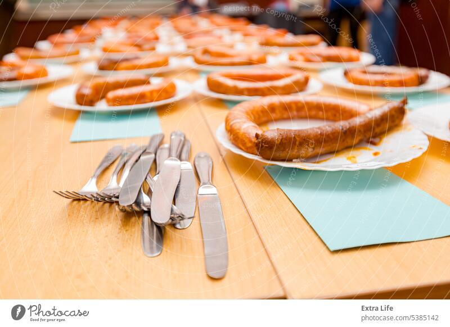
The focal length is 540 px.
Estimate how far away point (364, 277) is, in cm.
49.0
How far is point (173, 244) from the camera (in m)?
0.53
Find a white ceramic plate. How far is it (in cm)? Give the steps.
Pixel: (347, 158)
Endpoints: (219, 141), (424, 151)
Size in pixels = √((424 - 219)² + (151 - 141)²) = 205 px
True size ≈ 25.6 cm
Depth = focal length · true size / size in pixels = 540 · 25.6 / 205 = 67.4 cm
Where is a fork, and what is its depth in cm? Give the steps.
Pixel: (93, 180)
Endpoints: (73, 199), (121, 146)
Size in pixels = √((121 - 73)² + (199 - 146)²) = 72 px
True size ≈ 8.3 cm
Depth = focal length · true size / size in pixels = 540 · 8.3 / 72 = 62.2 cm
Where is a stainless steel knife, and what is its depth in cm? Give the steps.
Pixel: (211, 218)
Endpoints: (202, 152), (219, 277)
Size in pixels = √((219 - 202)² + (277 - 152)²) = 126 px
True size ≈ 13.0 cm
Depth = focal length · true size / size in pixels = 540 · 13.0 / 126 = 55.7 cm
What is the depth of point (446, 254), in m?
0.51
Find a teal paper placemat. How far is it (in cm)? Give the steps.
Pixel: (115, 126)
Endpoints: (72, 130), (159, 121)
Size in pixels = √((159 - 72)² + (130 - 121)²) = 87 px
True size ≈ 13.6 cm
Depth = focal length · true size / size in pixels = 540 · 13.6 / 87 = 84.4 cm
